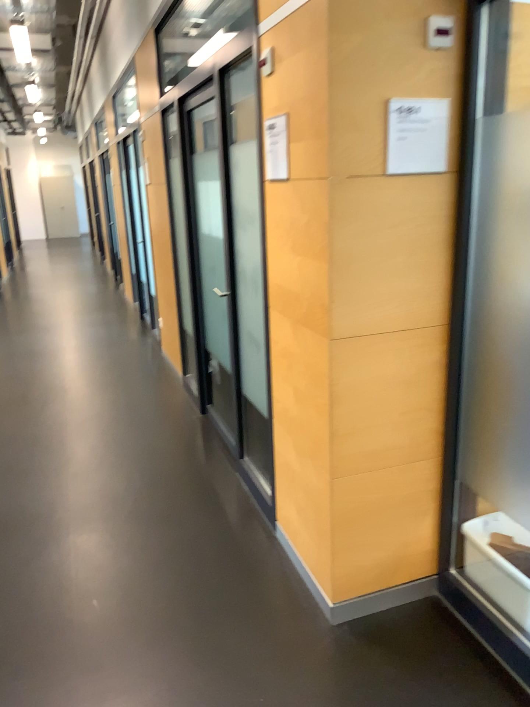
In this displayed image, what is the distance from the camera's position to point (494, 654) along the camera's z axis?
76.6 inches

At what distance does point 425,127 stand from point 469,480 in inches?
51.1

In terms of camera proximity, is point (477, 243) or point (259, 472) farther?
point (259, 472)

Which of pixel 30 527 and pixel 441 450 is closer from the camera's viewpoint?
pixel 441 450

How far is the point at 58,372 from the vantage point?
4.94m

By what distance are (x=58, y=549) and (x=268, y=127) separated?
6.60 feet

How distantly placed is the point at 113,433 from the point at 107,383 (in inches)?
38.1

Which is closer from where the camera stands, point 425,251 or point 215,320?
point 425,251

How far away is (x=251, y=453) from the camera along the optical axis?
324 cm

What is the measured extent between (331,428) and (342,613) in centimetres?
72

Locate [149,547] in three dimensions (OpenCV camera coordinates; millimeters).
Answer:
(-512, 896, 2615)

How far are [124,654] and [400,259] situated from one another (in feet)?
5.36

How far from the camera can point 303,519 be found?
7.73 feet

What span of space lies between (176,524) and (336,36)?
84.7 inches

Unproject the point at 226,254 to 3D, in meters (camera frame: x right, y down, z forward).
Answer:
(-0.20, -0.49, 3.14)

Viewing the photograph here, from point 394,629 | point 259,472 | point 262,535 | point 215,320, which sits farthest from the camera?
point 215,320

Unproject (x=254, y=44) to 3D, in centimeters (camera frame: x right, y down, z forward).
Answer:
(-4, -120, 233)

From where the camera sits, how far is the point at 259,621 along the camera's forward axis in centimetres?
216

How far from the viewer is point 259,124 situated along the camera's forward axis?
2270mm

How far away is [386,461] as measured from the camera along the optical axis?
2.05m

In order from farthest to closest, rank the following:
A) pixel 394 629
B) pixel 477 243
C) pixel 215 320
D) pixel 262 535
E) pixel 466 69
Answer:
1. pixel 215 320
2. pixel 262 535
3. pixel 394 629
4. pixel 477 243
5. pixel 466 69

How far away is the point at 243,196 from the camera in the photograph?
110 inches

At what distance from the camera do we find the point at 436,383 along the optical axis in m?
2.03
